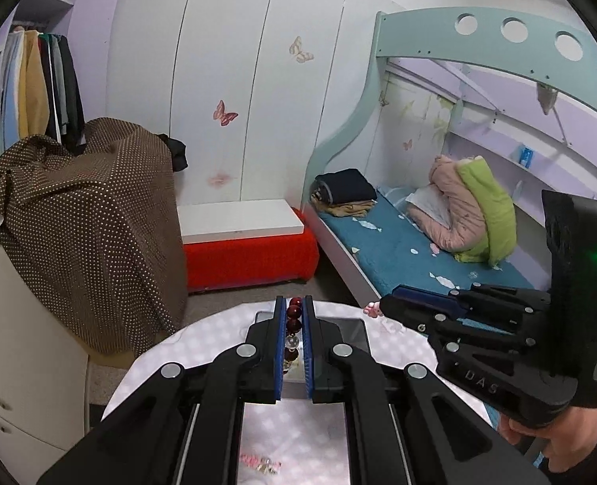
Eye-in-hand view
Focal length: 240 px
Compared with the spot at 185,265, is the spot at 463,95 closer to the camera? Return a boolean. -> False
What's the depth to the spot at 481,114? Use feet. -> About 4.1ft from the camera.
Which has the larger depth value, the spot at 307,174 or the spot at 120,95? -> the spot at 307,174
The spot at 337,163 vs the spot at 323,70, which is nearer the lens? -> I'd say the spot at 323,70.
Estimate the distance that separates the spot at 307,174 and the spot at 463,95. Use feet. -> 4.8ft or so.
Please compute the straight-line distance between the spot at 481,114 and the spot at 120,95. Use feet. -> Estimated: 7.5ft.
